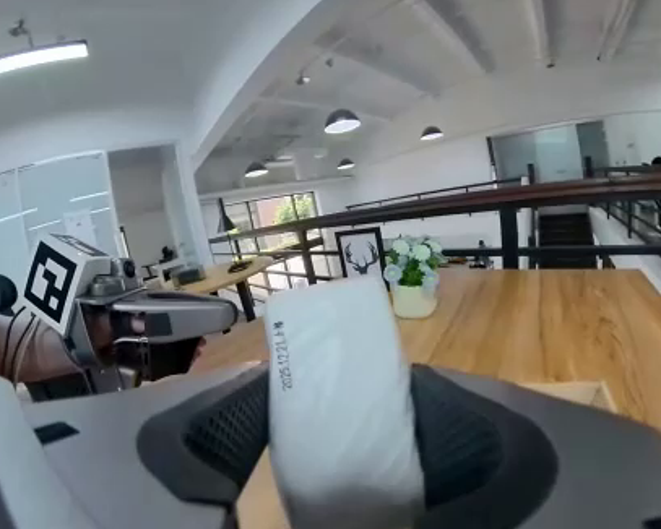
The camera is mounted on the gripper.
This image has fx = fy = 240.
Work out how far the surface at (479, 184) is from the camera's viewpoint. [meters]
4.90 m
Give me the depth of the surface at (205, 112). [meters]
2.30 m
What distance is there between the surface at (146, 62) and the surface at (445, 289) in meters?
4.08 m
